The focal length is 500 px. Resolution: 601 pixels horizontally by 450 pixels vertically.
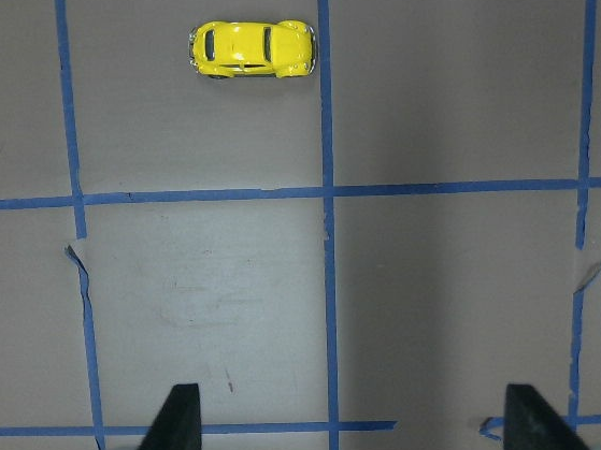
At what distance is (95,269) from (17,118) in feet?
0.53

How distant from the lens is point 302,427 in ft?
1.68

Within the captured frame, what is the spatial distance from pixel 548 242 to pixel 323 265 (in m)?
0.22

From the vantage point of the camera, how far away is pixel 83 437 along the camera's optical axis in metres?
0.52

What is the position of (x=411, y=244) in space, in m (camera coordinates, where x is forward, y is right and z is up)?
(0.480, 0.107, -0.019)

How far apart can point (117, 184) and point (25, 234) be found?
0.348 feet

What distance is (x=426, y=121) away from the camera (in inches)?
18.21

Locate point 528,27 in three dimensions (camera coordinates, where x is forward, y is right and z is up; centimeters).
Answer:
(44.7, 20.7, 18.0)

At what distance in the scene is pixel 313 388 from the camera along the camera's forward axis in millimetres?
505

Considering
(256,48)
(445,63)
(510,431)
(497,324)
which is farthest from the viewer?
(497,324)

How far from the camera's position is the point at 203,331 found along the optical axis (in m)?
0.50

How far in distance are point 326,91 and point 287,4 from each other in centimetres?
8.6

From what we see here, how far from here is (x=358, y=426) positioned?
0.51 metres

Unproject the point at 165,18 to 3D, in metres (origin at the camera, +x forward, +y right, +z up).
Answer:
(0.459, -0.125, 0.190)

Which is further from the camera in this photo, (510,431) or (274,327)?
(274,327)

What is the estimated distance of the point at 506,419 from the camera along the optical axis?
0.14 meters

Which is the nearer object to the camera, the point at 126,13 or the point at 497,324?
the point at 126,13

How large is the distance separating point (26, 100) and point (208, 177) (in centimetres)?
18.5

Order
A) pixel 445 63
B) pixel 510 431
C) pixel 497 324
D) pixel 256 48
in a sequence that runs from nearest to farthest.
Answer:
pixel 510 431
pixel 256 48
pixel 445 63
pixel 497 324

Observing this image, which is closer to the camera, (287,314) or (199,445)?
(199,445)

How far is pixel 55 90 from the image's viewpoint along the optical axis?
471mm

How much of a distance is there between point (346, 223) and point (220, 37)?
7.98 inches

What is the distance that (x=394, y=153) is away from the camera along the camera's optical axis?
46.8 cm
